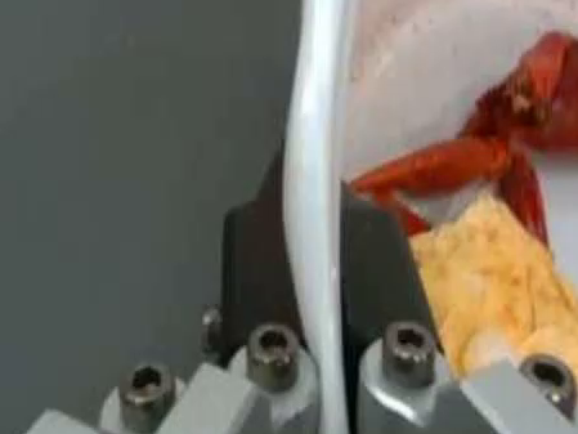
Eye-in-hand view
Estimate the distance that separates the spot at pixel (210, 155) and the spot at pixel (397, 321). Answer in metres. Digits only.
0.111
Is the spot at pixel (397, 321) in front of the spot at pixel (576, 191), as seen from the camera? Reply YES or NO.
YES.
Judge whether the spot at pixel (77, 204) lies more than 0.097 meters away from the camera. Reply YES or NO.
YES.
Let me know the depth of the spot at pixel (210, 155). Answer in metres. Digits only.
0.203
